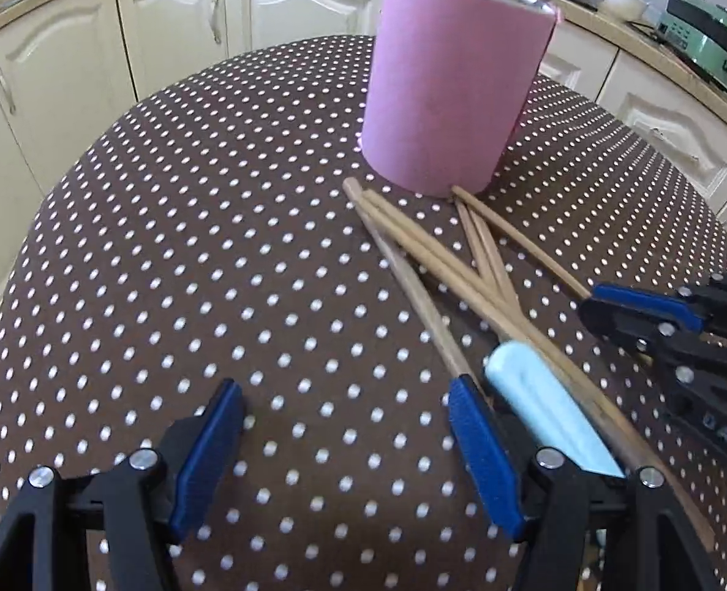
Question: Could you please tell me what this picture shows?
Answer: The picture shows several thin wooden sticks and a light blue object lying near a pink cylindrical container on a dark, polka-dotted tabletop, with black and blue gripper fingers in the foreground.

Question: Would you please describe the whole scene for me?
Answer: A rounded table covered in dark brown fabric with white dots holds a pink cylindrical container, some thin wooden sticks and a light blue object. Black gripper fingers with blue pads reach in from the bottom, and another similar black and blue mechanism is visible at the right edge. Cream-colored cabinets and part of a countertop can be seen in the background.

Question: Depth to the point at 231,257, please.
Answer: 6.6 in

